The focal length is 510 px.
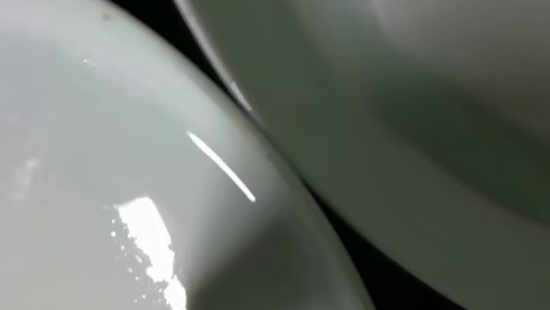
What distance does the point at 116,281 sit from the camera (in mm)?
97

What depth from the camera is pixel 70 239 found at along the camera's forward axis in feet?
0.320

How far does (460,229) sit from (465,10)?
32mm

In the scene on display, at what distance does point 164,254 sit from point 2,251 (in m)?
0.036

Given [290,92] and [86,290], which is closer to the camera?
[290,92]

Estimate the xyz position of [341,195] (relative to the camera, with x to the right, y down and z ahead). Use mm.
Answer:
(10, 6, 71)

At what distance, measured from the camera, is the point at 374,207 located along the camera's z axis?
73 mm

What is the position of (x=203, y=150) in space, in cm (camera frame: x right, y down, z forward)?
(-1.2, -0.1, 8.3)

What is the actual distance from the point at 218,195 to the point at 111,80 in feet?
0.084

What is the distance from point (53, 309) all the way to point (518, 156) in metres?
0.093

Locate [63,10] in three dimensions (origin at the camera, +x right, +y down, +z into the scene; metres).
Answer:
(-0.033, -0.022, 0.081)

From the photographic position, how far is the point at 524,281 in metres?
0.073

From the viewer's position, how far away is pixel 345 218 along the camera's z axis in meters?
0.072

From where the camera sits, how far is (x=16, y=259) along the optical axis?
0.336ft

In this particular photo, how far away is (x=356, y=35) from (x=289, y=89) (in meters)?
0.014

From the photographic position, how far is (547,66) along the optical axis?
7.3 centimetres

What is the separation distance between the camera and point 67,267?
99mm

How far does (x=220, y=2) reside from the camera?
68mm

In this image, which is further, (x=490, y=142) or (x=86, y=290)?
(x=86, y=290)

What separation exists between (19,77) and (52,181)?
1.9cm

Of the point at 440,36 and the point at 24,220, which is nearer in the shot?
the point at 440,36
